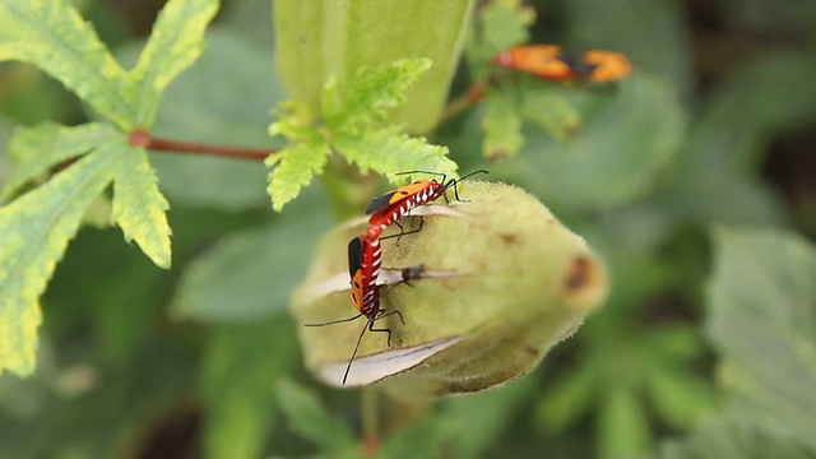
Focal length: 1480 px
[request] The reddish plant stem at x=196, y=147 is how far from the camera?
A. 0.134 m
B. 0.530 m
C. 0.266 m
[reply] C. 0.266 m
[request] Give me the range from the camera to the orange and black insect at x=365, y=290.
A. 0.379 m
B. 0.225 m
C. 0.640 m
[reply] B. 0.225 m
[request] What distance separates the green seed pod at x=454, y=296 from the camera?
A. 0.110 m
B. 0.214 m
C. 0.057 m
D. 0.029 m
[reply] B. 0.214 m
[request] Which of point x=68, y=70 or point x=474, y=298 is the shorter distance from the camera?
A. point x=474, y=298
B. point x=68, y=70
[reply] A. point x=474, y=298
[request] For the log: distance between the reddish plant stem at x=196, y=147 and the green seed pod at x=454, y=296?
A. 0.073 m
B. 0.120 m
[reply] A. 0.073 m
